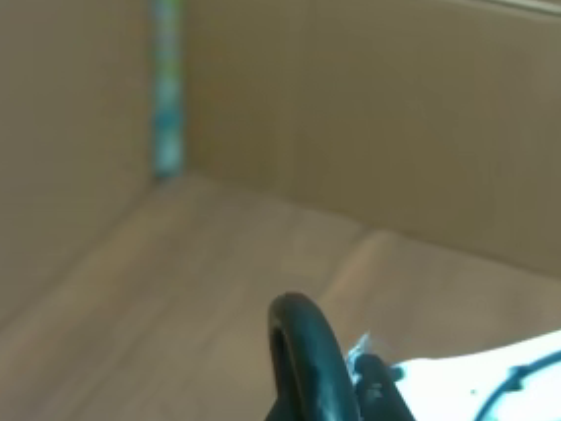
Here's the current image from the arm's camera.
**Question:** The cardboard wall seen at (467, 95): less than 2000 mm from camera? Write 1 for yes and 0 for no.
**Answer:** 1

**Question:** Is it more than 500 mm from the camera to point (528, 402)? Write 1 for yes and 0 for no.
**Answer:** 0

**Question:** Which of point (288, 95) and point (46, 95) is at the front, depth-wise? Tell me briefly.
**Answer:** The closer one is point (46, 95).

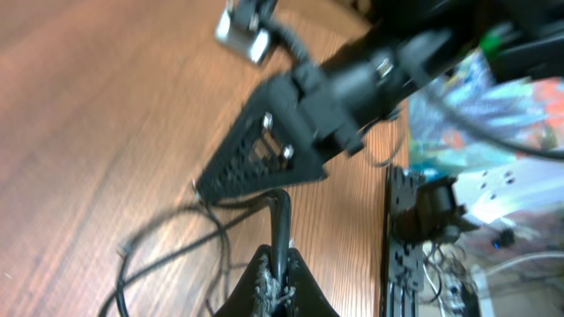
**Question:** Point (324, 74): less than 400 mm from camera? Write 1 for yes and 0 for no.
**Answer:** 1

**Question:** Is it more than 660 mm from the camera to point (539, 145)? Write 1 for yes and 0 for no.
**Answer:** 1

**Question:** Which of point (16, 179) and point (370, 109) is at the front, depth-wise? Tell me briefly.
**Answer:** The closer one is point (370, 109).

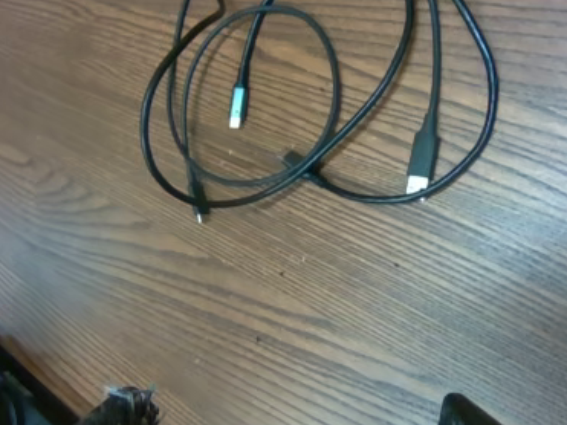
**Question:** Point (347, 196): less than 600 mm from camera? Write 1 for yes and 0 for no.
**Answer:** 1

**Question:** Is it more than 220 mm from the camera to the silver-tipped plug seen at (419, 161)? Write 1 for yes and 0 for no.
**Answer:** 1

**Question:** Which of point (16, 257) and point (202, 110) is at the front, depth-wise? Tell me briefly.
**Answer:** The closer one is point (202, 110).

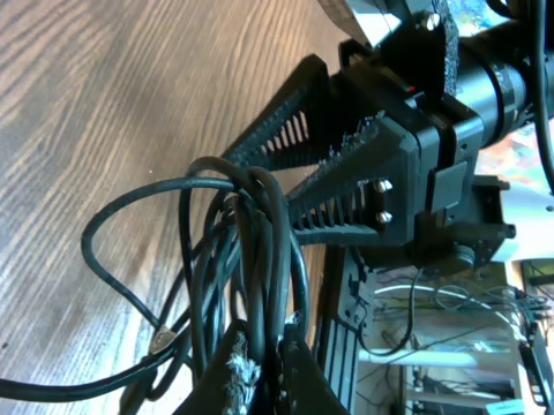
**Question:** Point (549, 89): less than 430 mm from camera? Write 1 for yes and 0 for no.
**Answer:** 1

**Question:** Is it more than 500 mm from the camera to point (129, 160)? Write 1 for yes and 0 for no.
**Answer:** 0

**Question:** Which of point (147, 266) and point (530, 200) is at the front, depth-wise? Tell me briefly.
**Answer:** The closer one is point (147, 266).

